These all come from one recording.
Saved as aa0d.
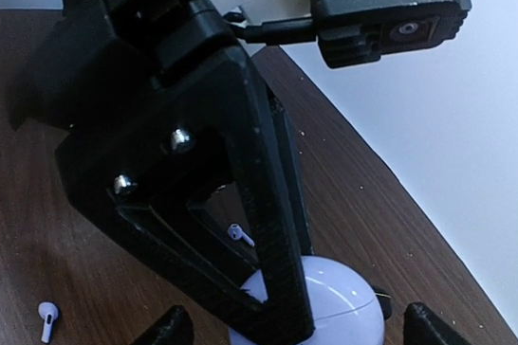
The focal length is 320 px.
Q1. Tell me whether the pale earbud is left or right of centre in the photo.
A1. Left.

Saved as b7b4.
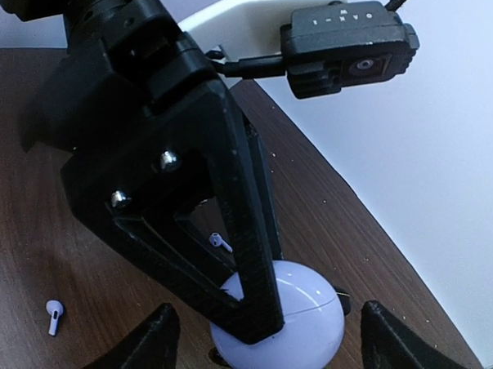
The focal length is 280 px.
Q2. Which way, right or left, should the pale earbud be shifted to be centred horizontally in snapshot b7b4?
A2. Right.

